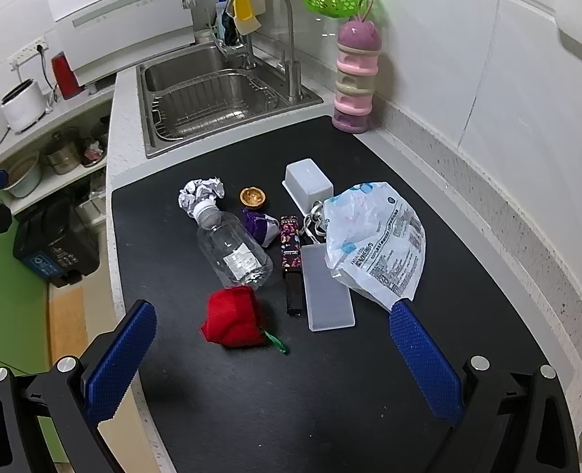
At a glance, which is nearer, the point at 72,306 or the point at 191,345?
the point at 191,345

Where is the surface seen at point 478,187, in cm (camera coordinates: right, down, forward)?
(29.3, -7.2, 36.4)

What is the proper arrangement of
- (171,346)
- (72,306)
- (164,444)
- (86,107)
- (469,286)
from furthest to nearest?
(72,306)
(86,107)
(469,286)
(171,346)
(164,444)

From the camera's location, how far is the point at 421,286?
32.1 cm

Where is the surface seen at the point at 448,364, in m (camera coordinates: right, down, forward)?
(0.049, 0.039, 0.070)

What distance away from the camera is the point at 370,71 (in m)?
0.399

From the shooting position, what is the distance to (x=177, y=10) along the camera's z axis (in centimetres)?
77.2

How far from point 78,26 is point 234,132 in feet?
2.918

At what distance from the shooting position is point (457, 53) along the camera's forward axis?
290 millimetres

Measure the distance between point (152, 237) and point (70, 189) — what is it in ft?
4.405

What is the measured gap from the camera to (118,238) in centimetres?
36.9

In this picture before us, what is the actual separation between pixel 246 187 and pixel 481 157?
0.372 meters

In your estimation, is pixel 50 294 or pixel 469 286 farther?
pixel 50 294

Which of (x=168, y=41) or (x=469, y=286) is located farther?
(x=168, y=41)

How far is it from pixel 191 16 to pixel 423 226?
3.731 feet

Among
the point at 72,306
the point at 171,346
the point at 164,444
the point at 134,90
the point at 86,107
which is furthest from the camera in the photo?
the point at 72,306

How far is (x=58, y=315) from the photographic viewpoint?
3.582ft

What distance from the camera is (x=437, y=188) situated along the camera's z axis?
16.43 inches

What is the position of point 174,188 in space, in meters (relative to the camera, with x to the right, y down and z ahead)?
(-0.190, -0.078, 0.426)

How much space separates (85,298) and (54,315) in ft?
0.801

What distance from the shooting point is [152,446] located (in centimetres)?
21.0

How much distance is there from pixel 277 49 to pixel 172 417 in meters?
0.936

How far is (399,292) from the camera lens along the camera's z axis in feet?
0.905
